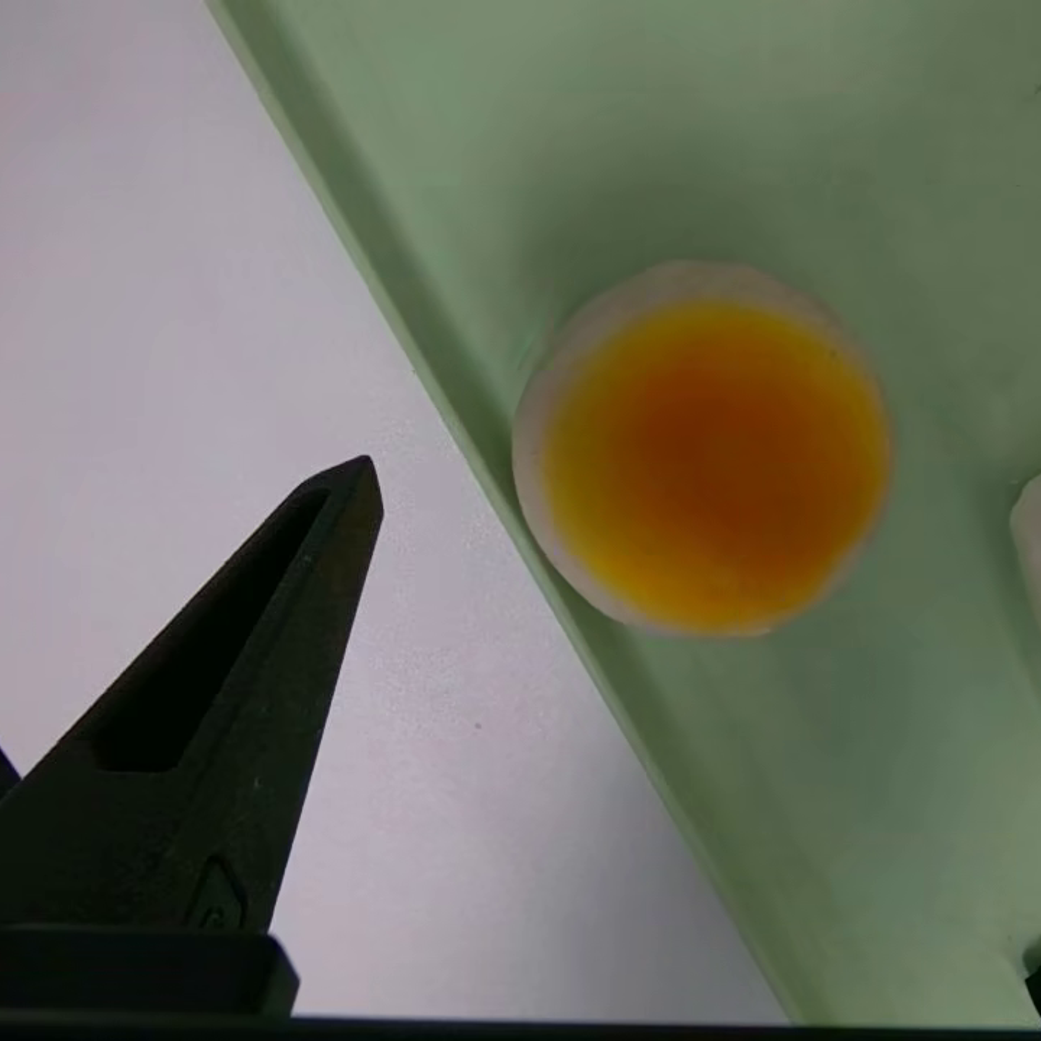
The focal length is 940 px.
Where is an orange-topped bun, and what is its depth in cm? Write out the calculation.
Location: (704, 447)
Opposite edges: (606, 610), (800, 293)
Size in the image = sqrt((800 - 606)^2 + (610 - 293)^2) = 372 px
True size ≈ 6.3 cm
Depth = focal length * true size / size in the image = 940 * 6.3 / 372 = 15.9 cm
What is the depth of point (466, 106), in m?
0.17
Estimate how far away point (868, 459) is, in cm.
15.4
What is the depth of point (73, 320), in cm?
19.1
